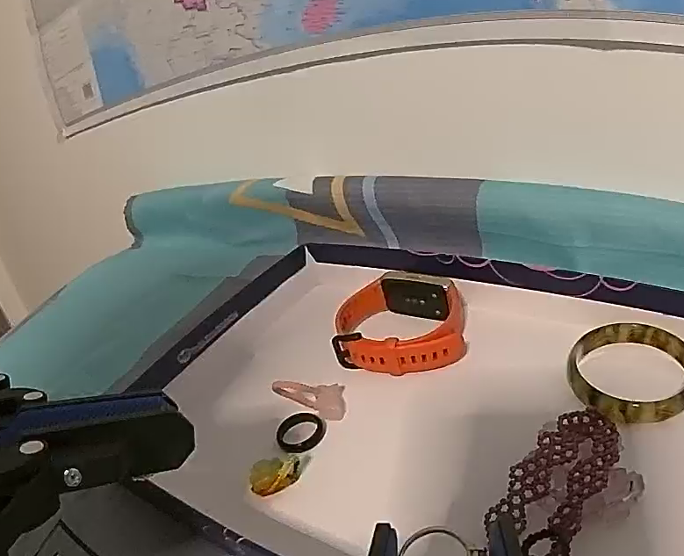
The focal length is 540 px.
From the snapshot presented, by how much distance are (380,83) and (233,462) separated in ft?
0.886

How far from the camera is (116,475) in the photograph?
132 millimetres

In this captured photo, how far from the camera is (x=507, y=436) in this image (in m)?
0.203

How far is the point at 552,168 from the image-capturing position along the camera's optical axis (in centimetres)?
31.7

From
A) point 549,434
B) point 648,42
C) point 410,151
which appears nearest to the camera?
point 549,434

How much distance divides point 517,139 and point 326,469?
0.767 feet

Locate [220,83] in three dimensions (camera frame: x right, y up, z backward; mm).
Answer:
(-114, 180, -465)

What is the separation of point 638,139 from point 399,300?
17.0 centimetres

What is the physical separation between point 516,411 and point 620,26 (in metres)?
0.221

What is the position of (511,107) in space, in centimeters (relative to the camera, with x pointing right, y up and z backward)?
(10.0, 11.2, -31.7)

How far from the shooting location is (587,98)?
0.931ft

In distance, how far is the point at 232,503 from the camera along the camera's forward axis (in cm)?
21.1

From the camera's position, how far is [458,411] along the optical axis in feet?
0.732

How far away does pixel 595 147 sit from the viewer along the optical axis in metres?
0.293

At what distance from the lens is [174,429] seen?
0.492 ft

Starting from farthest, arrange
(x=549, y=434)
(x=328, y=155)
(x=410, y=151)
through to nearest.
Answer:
(x=328, y=155) > (x=410, y=151) > (x=549, y=434)

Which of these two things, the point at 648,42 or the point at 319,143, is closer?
the point at 648,42

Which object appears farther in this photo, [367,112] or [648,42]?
[367,112]

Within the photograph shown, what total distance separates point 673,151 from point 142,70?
1.625 ft

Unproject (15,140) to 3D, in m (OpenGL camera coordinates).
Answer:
(-0.587, 0.279, -0.821)

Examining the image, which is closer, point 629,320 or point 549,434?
point 549,434

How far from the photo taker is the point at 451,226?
0.358 meters
